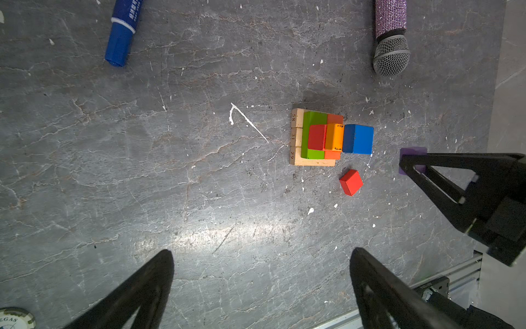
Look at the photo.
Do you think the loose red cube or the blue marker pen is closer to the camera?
blue marker pen
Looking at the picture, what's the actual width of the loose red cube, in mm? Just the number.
36
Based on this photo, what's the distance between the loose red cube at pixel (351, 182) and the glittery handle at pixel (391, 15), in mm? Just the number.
248
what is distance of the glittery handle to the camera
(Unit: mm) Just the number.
281
